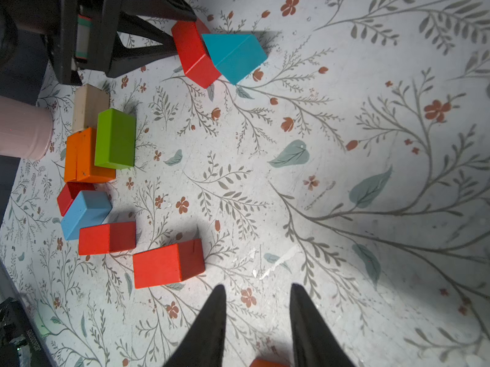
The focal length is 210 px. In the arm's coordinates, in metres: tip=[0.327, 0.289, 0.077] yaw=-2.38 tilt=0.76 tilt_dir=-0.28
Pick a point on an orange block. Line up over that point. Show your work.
Orange block: at (70, 173)
Where the gripper would land: (299, 268)
Error right in the image: about -0.286 m
Error up in the image: about 0.084 m
Image right, in the arm's axes = (cos(yaw), sin(yaw)) = (cos(-2.38), sin(-2.38)) = (-0.724, -0.690)
Image up, in the arm's axes = (-sin(yaw), cos(yaw)) = (0.690, -0.724)
Move = error right * image right + error up * image up = -0.286 * (-0.724, -0.690) + 0.084 * (0.690, -0.724) = (0.265, 0.137) m
New position = tip + move = (0.327, 0.289) + (0.265, 0.137) = (0.592, 0.426) m
Distance to move = sqrt(0.265^2 + 0.137^2) = 0.298 m
Lined up before the move (within 0.02 m)? 0.298 >= 0.02, so no
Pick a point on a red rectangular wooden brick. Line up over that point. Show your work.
Red rectangular wooden brick: at (168, 264)
Where the gripper would land: (299, 268)
Error right in the image: about -0.104 m
Error up in the image: about -0.002 m
Image right, in the arm's axes = (cos(yaw), sin(yaw)) = (cos(-2.38), sin(-2.38)) = (-0.724, -0.690)
Image up, in the arm's axes = (-sin(yaw), cos(yaw)) = (0.690, -0.724)
Move = error right * image right + error up * image up = -0.104 * (-0.724, -0.690) + (-0.002) * (0.690, -0.724) = (0.074, 0.073) m
New position = tip + move = (0.327, 0.289) + (0.074, 0.073) = (0.401, 0.362) m
Distance to move = sqrt(0.074^2 + 0.073^2) = 0.104 m
Lined up before the move (within 0.02 m)? 0.104 >= 0.02, so no
